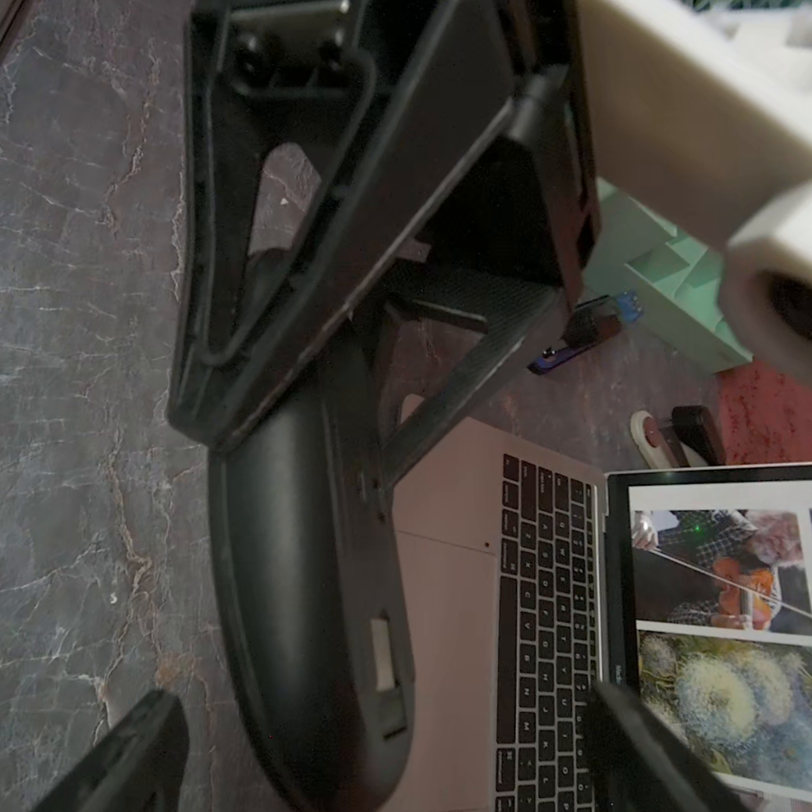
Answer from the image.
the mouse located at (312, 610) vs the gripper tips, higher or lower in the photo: higher
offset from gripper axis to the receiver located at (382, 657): left 0 mm, up 8 mm
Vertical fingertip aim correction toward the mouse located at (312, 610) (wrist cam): up
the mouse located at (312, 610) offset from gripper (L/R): left 12 mm
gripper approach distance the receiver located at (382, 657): 5 mm
